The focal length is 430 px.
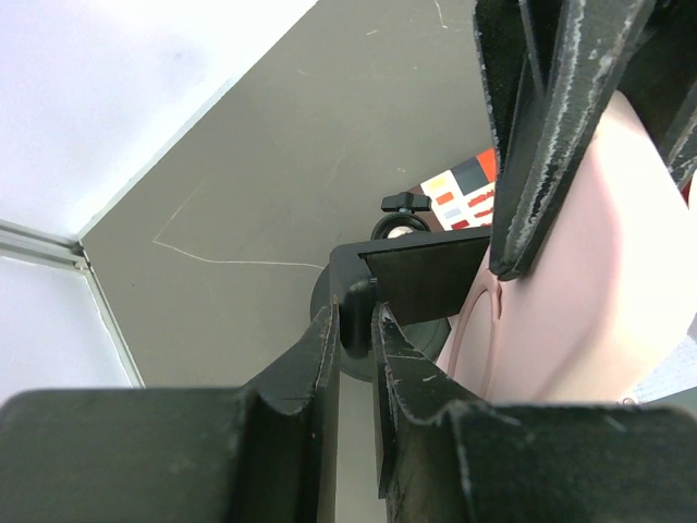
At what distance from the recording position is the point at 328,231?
1.342 ft

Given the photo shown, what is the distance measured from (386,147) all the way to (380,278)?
28.8cm

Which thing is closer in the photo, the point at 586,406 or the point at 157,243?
the point at 586,406

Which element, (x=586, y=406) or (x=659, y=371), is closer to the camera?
(x=586, y=406)

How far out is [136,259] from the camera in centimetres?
49.4

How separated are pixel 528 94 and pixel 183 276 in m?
0.43

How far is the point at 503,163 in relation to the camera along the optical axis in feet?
0.34

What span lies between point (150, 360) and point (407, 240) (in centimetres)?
39.9

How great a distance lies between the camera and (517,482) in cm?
3.0

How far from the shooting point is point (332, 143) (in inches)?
16.99

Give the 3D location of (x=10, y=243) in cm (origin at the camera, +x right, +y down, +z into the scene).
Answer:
(-40.5, -2.2, 49.5)

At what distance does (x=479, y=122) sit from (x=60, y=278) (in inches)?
21.20

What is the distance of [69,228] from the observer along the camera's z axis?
21.91 inches

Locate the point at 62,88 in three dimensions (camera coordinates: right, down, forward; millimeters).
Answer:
(-302, -180, 436)

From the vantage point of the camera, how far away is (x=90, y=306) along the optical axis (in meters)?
0.55

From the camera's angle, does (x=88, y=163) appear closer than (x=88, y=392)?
No

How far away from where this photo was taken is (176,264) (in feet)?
1.54

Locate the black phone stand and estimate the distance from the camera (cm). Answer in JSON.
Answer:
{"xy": [419, 272], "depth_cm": 15.1}
